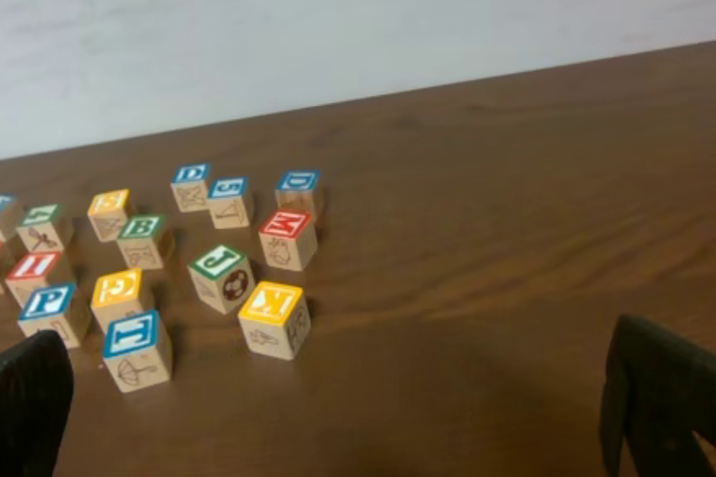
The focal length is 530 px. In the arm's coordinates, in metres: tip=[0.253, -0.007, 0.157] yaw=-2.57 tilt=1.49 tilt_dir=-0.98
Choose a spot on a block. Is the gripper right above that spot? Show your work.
Block: at (138, 345)
Spot straight below the gripper: below the picture
Error right in the picture ≈ -0.129 m
Error up in the picture ≈ 0.146 m
Picture right, in the arm's axes = (cos(yaw), sin(yaw)) = (cos(-2.57), sin(-2.57)) = (-0.841, -0.541)
Picture up, in the arm's axes = (-sin(yaw), cos(yaw)) = (0.541, -0.841)
Move = error right · picture right + error up · picture up = -0.129 · (-0.841, -0.541) + 0.146 · (0.541, -0.841) = (0.187, -0.053) m
Target = tip + move = (0.253, -0.007) + (0.187, -0.053) = (0.440, -0.060) m
Length of the move = √(0.187² + (-0.053)²) = 0.194 m
Lined up (within 0.02 m)? 0.194 ≥ 0.02, so no
